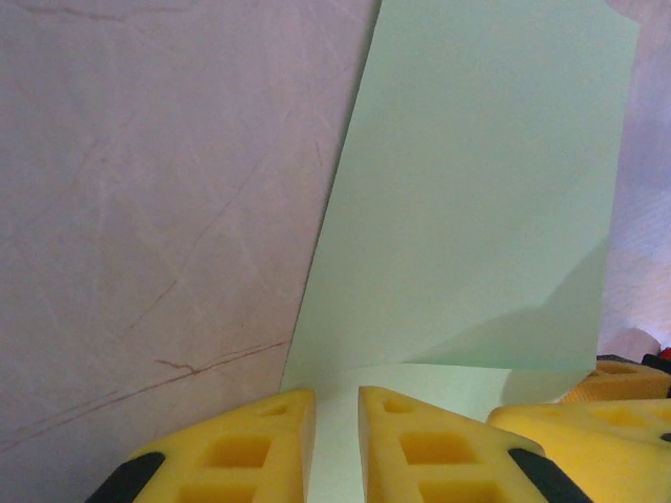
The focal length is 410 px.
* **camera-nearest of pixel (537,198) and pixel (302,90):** pixel (302,90)
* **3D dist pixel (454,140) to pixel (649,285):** 249 mm
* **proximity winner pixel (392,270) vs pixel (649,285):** pixel (392,270)
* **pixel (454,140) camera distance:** 93 mm
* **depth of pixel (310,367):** 89 mm
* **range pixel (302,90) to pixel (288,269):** 31 mm
